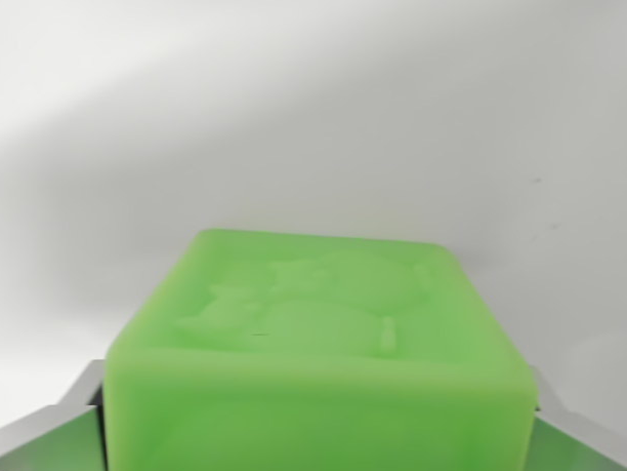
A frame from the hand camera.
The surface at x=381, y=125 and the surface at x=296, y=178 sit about 20 millimeters from each other.
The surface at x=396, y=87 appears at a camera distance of 102 millimeters.
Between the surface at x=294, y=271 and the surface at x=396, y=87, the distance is 41 millimeters.
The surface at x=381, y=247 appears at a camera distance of 107 millimeters.
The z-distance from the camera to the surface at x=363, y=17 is 99 millimeters.
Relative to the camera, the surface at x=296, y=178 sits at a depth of 108 millimeters.
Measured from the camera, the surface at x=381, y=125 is 104 millimeters away.
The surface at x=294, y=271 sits 97 millimeters from the camera.
